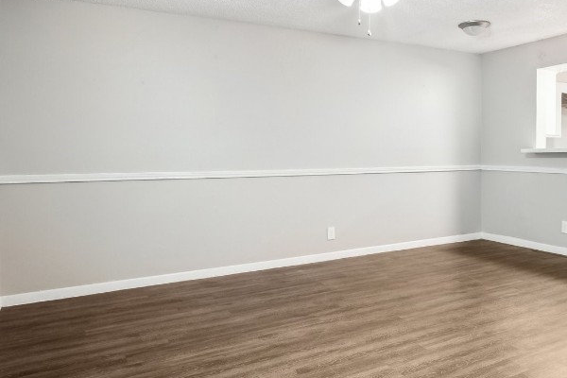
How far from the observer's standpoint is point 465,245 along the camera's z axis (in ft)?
18.1

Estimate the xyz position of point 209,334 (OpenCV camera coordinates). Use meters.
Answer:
(-0.43, 0.87, 3.11)

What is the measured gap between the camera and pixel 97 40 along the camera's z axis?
4076 mm

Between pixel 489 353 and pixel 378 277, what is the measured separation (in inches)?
66.9

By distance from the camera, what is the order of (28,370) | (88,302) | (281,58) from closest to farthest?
(28,370) → (88,302) → (281,58)

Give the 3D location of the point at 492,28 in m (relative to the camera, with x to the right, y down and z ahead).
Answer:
(2.06, -1.58, 4.52)

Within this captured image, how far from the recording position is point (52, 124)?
3.99m

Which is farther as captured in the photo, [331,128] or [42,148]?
[331,128]

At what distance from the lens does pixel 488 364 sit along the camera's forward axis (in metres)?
2.45

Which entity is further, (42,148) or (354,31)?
(354,31)

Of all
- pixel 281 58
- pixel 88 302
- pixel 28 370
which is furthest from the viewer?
pixel 281 58

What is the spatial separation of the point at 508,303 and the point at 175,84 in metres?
3.20

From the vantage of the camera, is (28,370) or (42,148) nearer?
(28,370)

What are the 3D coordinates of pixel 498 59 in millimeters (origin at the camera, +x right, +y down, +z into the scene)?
(2565, -1551, 5495)

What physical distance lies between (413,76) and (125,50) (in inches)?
118

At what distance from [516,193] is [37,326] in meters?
4.73

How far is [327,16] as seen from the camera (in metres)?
4.26

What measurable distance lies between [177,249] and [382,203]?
2177 mm

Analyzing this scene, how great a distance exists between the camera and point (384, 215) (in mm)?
5277

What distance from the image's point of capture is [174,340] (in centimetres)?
304

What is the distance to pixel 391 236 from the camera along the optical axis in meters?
5.33

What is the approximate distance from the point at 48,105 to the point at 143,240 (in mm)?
1269

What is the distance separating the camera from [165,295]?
398 cm
